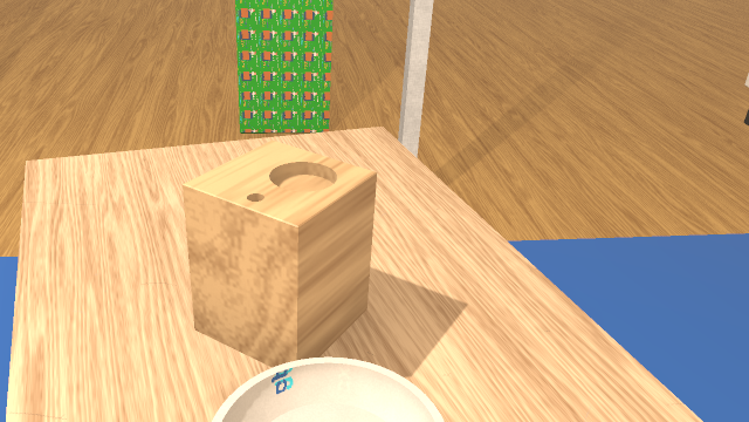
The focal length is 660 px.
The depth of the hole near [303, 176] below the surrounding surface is 0.7cm.
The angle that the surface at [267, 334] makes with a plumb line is 0°.
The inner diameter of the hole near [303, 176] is 3.0cm.
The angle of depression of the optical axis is 29°.
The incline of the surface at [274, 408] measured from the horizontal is 42°.
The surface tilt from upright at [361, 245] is 0°.
